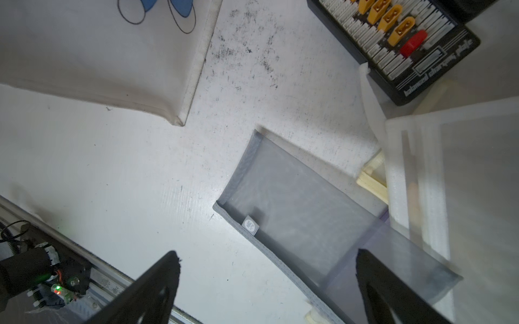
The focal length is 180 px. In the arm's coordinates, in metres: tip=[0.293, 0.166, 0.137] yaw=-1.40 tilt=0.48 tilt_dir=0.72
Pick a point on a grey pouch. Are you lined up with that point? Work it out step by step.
Grey pouch: pixel (316, 227)
Going straight down, the gripper lands at: (293, 197)
Error right in the picture ≈ 0.028 m
Error up in the picture ≈ -0.031 m
Picture right, in the arm's axes = (cos(yaw), sin(yaw)) = (cos(-1.40), sin(-1.40)) = (0.170, -0.985)
Picture up, in the arm's axes = (-sin(yaw), cos(yaw)) = (0.985, 0.170)
Move = error right · picture right + error up · picture up = 0.028 · (0.170, -0.985) + (-0.031) · (0.985, 0.170) = (-0.026, -0.033) m
Target = tip + move = (0.293, 0.166) + (-0.026, -0.033) = (0.267, 0.133) m
Distance to move = √((-0.026)² + (-0.033)²) = 0.042 m
Lined up (within 0.02 m)? 0.042 ≥ 0.02, so no
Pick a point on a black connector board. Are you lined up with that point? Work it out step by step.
Black connector board: pixel (436, 41)
Going straight down, the gripper lands at: (293, 197)
Error right in the picture ≈ 0.125 m
Error up in the picture ≈ 0.146 m
Picture right, in the arm's axes = (cos(yaw), sin(yaw)) = (cos(-1.40), sin(-1.40)) = (0.170, -0.985)
Picture up, in the arm's axes = (-sin(yaw), cos(yaw)) = (0.985, 0.170)
Move = error right · picture right + error up · picture up = 0.125 · (0.170, -0.985) + 0.146 · (0.985, 0.170) = (0.165, -0.098) m
Target = tip + move = (0.293, 0.166) + (0.165, -0.098) = (0.458, 0.068) m
Distance to move = √(0.165² + (-0.098)²) = 0.192 m
Lined up (within 0.02 m)? 0.192 ≥ 0.02, so no
